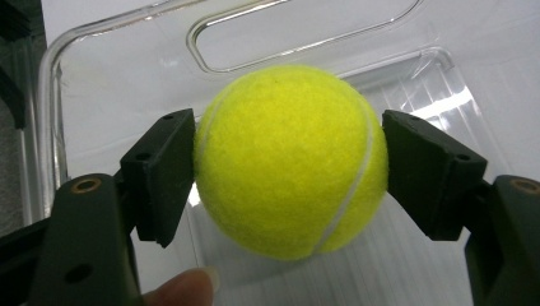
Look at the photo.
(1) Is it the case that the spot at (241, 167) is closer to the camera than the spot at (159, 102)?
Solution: Yes
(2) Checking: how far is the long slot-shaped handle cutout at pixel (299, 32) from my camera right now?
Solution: It's 0.155 m away.
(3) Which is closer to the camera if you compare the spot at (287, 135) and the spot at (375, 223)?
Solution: The spot at (287, 135) is the nearer one.
